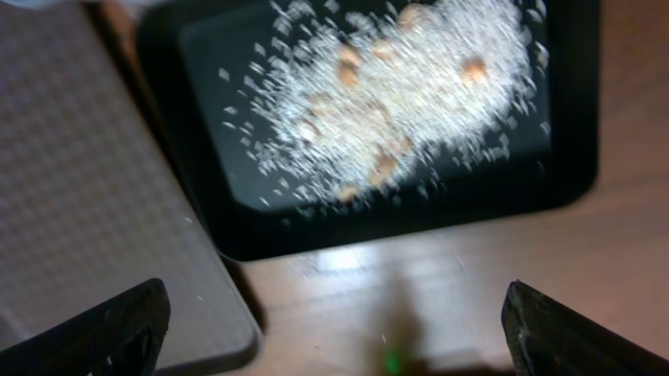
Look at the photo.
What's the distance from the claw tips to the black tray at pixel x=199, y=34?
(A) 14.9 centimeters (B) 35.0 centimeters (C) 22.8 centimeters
C
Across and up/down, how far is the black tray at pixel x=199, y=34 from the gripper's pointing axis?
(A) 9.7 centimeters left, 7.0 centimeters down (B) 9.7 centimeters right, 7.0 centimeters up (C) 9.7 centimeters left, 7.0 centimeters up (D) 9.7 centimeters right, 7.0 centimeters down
C
